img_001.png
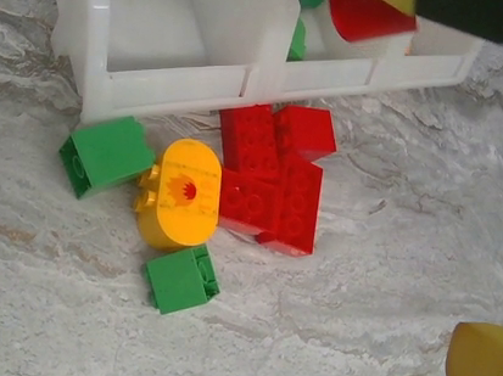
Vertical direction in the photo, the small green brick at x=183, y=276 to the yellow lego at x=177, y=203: up.
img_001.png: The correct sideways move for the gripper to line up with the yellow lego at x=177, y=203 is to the left.
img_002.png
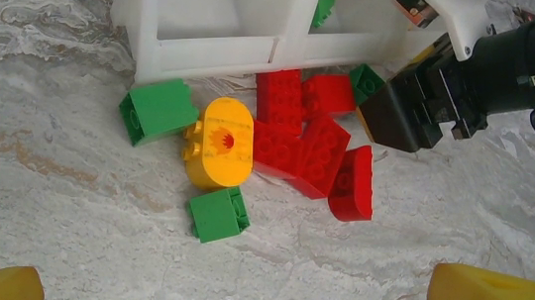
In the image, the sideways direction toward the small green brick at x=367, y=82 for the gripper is right.
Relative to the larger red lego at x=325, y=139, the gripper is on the left.
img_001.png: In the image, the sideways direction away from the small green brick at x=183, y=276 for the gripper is right.
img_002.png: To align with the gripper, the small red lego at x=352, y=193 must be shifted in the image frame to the left.
